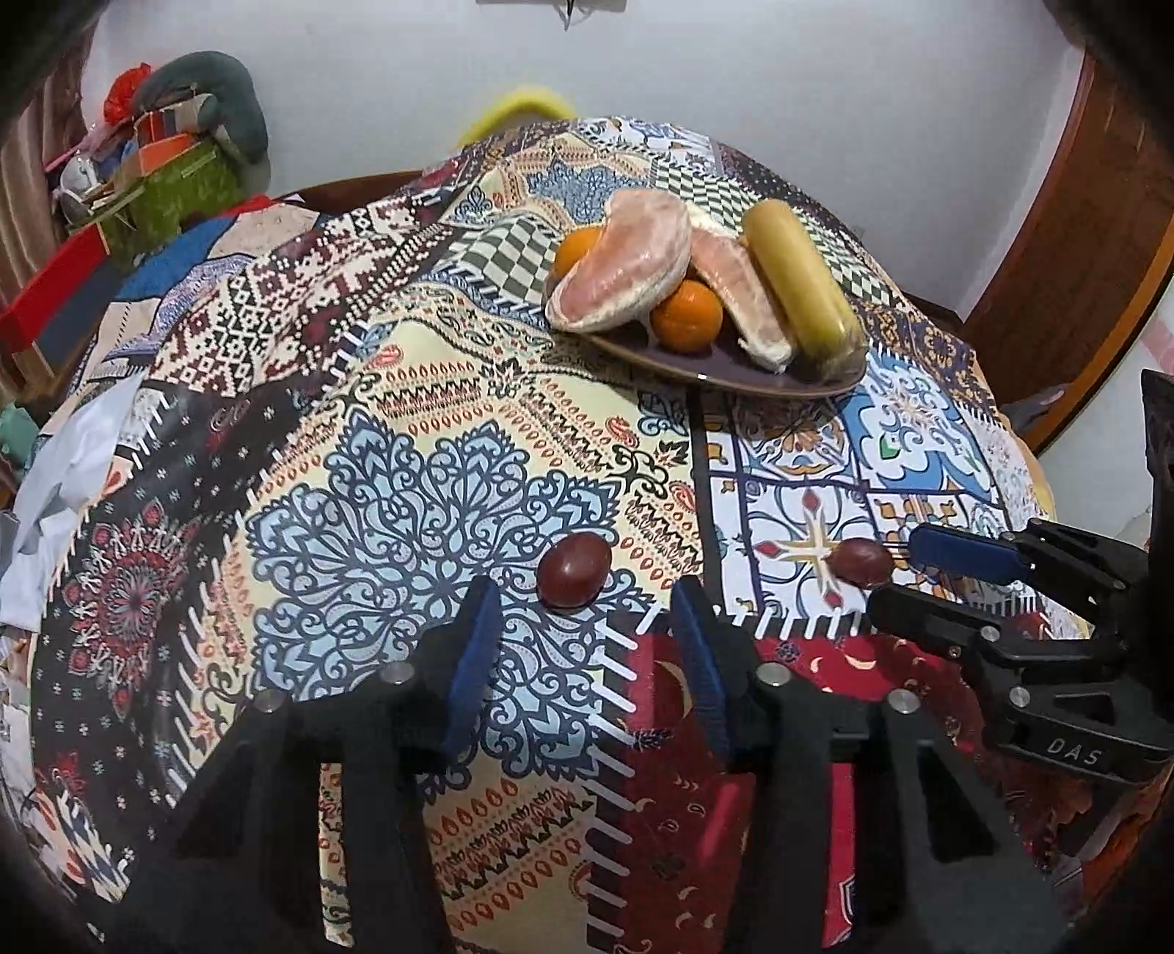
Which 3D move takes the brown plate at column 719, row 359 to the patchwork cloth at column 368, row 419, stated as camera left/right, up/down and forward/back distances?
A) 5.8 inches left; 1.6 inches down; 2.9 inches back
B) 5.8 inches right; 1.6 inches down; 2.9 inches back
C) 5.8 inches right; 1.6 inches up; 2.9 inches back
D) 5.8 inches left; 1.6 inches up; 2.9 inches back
A
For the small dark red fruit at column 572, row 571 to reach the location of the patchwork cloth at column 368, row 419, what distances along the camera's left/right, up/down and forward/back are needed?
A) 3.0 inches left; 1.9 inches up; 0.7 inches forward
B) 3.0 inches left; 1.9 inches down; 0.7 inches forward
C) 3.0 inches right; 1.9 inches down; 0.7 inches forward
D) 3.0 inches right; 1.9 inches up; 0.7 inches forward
A
